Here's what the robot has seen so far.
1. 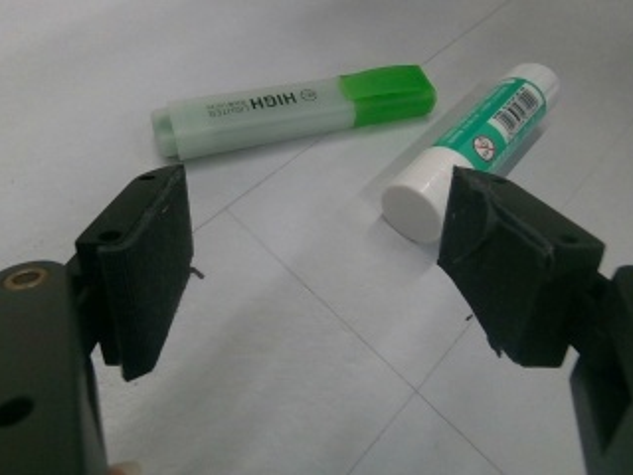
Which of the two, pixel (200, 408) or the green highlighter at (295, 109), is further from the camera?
the green highlighter at (295, 109)
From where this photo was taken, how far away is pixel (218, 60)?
0.203 m
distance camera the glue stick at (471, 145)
0.159 m
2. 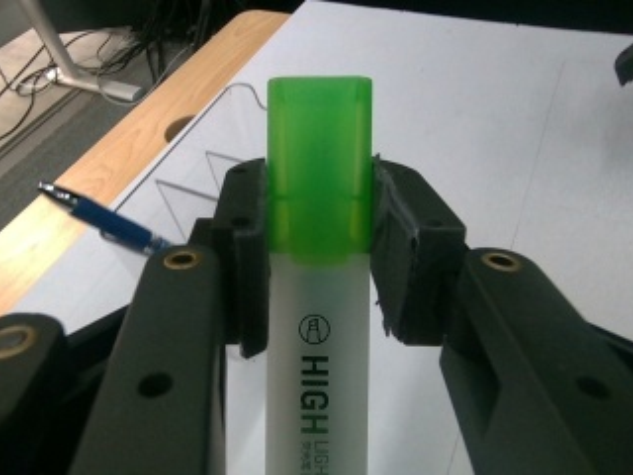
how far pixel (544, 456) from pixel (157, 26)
2.025 m
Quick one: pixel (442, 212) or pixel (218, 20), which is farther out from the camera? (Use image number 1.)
pixel (218, 20)
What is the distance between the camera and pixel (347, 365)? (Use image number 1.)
0.139 m
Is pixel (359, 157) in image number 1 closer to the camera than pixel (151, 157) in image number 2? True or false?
true
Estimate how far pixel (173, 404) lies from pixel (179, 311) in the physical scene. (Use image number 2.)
0.018 m
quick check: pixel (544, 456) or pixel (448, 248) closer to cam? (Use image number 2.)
pixel (544, 456)
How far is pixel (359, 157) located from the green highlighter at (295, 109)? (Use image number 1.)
0.033 m
